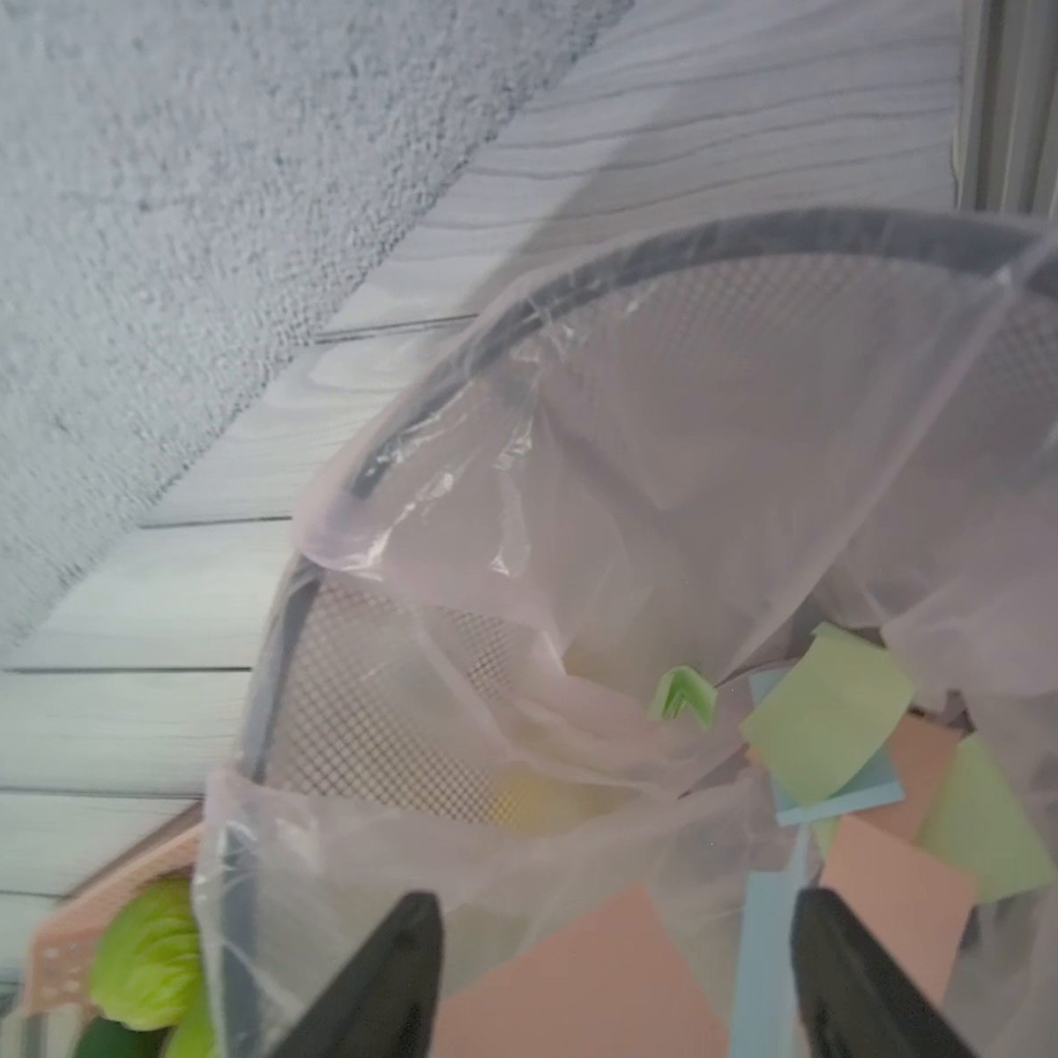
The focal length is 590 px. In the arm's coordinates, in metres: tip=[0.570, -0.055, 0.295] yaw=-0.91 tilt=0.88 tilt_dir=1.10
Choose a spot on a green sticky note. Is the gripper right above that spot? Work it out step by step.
Green sticky note: pixel (827, 718)
Going straight down, the gripper lands at: (822, 801)
Error right in the picture ~ 0.005 m
Error up in the picture ~ 0.033 m
Picture right, in the arm's axes = (cos(yaw), sin(yaw)) = (cos(-0.91), sin(-0.91)) = (0.614, -0.790)
Picture up, in the arm's axes = (-sin(yaw), cos(yaw)) = (0.790, 0.614)
Move = error right * picture right + error up * picture up = 0.005 * (0.614, -0.790) + 0.033 * (0.790, 0.614) = (0.029, 0.016) m
Goal = tip + move = (0.570, -0.055) + (0.029, 0.016) = (0.599, -0.039) m
Length of the move = sqrt(0.029**2 + 0.016**2) = 0.033 m
Lined up (within 0.02 m)? 0.033 >= 0.02, so no
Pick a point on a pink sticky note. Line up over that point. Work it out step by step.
Pink sticky note: pixel (603, 994)
Going straight down, the gripper lands at: (822, 801)
Error right in the picture ~ -0.054 m
Error up in the picture ~ -0.048 m
Picture right, in the arm's axes = (cos(yaw), sin(yaw)) = (cos(-0.91), sin(-0.91)) = (0.614, -0.790)
Picture up, in the arm's axes = (-sin(yaw), cos(yaw)) = (0.790, 0.614)
Move = error right * picture right + error up * picture up = -0.054 * (0.614, -0.790) + (-0.048) * (0.790, 0.614) = (-0.071, 0.013) m
Goal = tip + move = (0.570, -0.055) + (-0.071, 0.013) = (0.499, -0.042) m
Length of the move = sqrt((-0.071)**2 + 0.013**2) = 0.072 m
Lined up before the move (within 0.02 m)? 0.072 >= 0.02, so no
